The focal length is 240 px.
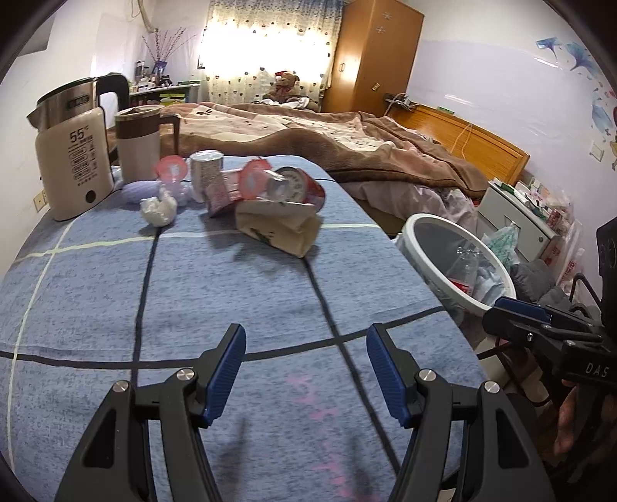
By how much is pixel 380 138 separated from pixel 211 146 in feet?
4.293

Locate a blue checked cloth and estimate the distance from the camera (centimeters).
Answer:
(192, 278), 20.5 centimeters

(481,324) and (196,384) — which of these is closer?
(196,384)

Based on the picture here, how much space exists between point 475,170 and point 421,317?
126.0 centimetres

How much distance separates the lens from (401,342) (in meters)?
0.193

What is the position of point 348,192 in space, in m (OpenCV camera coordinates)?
(0.133, -0.226, 0.698)

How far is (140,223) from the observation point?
247 millimetres

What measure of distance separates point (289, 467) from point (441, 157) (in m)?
1.451

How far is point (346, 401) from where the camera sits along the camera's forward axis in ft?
0.483

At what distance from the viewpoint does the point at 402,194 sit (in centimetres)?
73.8

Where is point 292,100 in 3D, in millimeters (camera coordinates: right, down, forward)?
(-136, -1778, 2116)

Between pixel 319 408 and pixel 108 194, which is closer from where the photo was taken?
pixel 319 408

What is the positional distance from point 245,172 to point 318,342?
172mm

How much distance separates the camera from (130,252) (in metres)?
0.209

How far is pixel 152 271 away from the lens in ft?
0.651

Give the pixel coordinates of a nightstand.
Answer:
(517,216)

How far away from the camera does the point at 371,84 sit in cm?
165.4

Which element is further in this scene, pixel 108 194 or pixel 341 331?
pixel 108 194

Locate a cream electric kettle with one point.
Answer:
(73, 154)

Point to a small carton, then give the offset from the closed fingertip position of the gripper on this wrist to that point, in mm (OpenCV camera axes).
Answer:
[219,195], offset (-94, -113, 112)

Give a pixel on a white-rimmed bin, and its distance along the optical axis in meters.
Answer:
(455, 263), 0.428 meters

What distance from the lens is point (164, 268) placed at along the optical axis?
0.670 feet

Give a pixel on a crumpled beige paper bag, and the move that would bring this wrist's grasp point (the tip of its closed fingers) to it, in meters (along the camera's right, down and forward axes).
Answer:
[278, 226], offset (-0.029, -0.078, 0.126)
